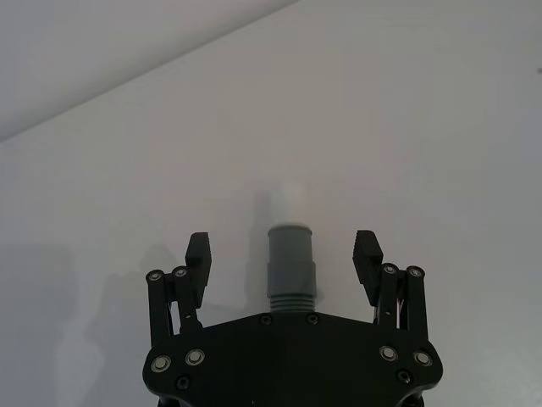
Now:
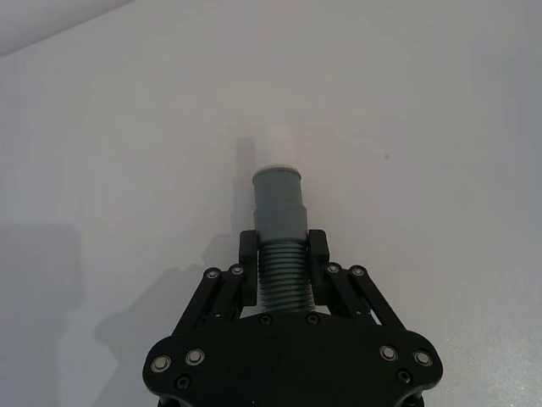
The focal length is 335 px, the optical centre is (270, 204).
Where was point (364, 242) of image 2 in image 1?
hidden
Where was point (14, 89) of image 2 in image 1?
[59, 149]
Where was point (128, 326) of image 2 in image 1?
hidden
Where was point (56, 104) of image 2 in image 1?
[96, 162]
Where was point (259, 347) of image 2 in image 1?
on the gripper
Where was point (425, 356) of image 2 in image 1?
on the gripper
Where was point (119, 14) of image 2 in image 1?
[151, 76]
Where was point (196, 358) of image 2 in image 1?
on the gripper
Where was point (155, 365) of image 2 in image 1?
on the gripper
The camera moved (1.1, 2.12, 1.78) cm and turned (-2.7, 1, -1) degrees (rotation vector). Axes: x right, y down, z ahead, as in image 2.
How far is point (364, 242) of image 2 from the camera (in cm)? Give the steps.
In image 1: hidden, so can't triangulate
Estimated depth ≈ 17.9 cm
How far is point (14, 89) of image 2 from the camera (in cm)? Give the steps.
In image 1: (59, 149)
Lens distortion: small
Corrected for the turn = (59, 149) rotated by (2.7, -1, 1) degrees = (50, 128)
Disparity in y = 128 - 89 = 39 px
Pixels from centre = 128 - 204 = -76 px
Depth = (focal length · move down - pixels from centre · move ahead) / disparity = (335 · 2.12 - (-76) · 1.78) / 39 = (710.2 - (-135.28)) / 39 = 845.48 / 39 = 21.7 cm
